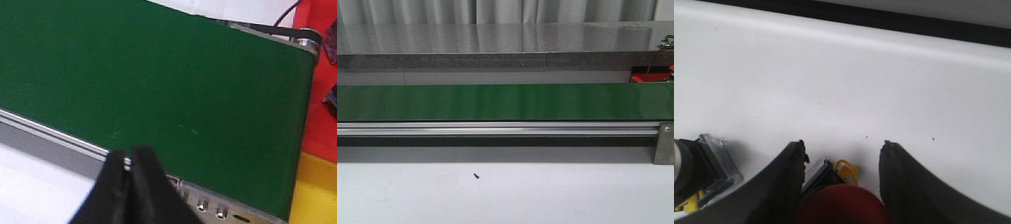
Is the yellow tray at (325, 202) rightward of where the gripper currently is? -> yes
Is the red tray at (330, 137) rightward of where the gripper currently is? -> yes
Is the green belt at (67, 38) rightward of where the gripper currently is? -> no
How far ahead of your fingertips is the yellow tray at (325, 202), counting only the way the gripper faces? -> 209 mm
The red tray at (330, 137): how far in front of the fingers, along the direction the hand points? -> 257 mm
